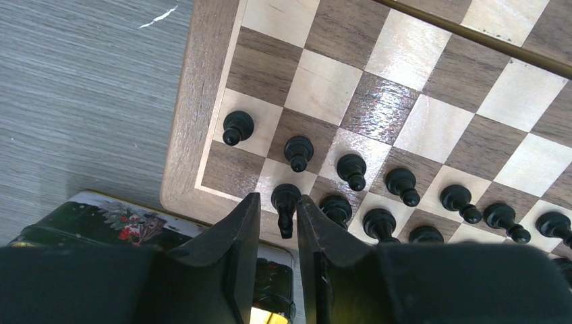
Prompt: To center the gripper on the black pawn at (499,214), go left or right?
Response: right

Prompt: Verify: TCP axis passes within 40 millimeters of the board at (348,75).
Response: no

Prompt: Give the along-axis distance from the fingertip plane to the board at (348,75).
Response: roughly 41 millimeters

